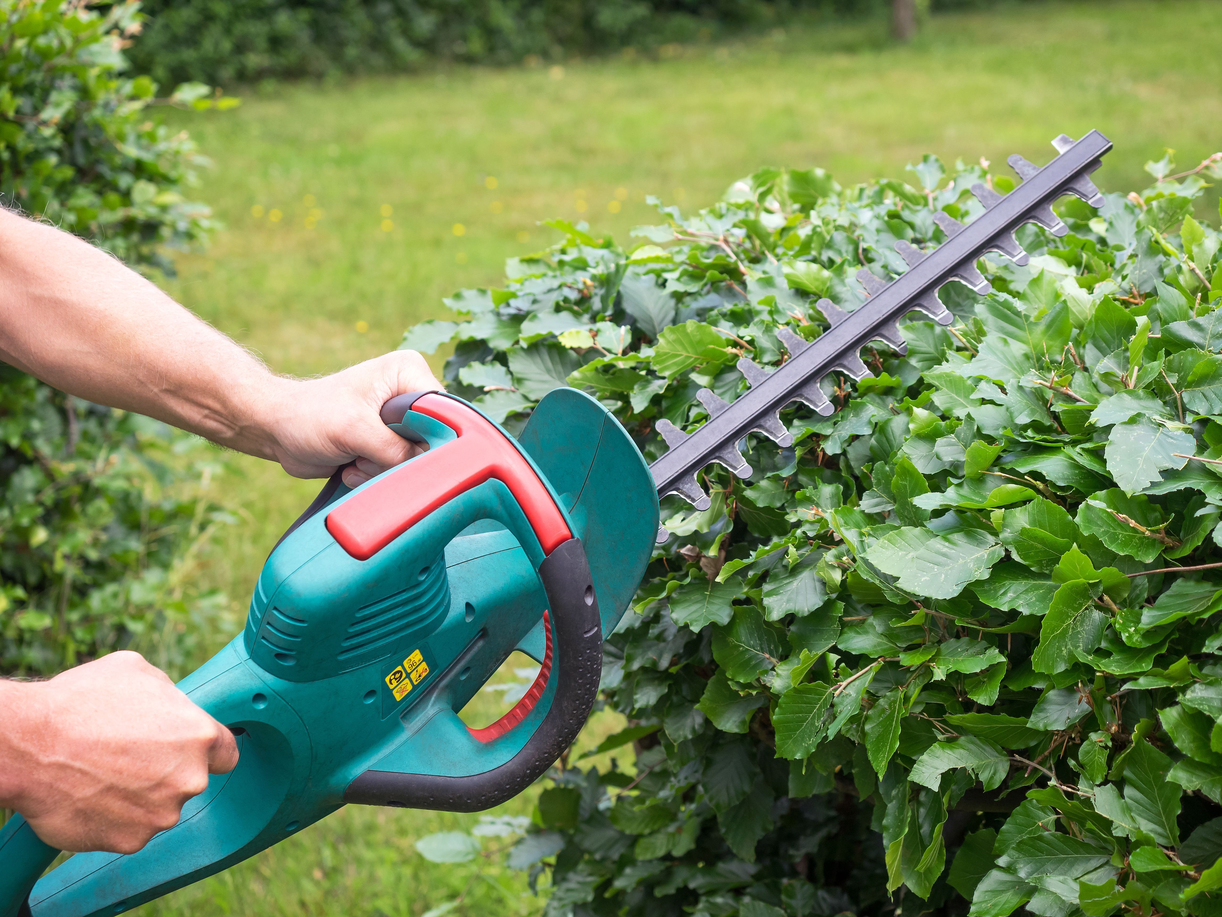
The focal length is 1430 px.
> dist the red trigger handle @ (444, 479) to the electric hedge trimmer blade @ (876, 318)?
Around 13.8 inches.
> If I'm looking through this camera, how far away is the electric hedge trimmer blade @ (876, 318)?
It's about 39.4 inches away.
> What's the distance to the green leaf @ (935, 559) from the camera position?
Its depth is about 31.8 inches.
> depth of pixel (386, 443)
Estimated at 36.8 inches.
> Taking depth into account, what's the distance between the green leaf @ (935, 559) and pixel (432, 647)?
Looks like 12.4 inches.
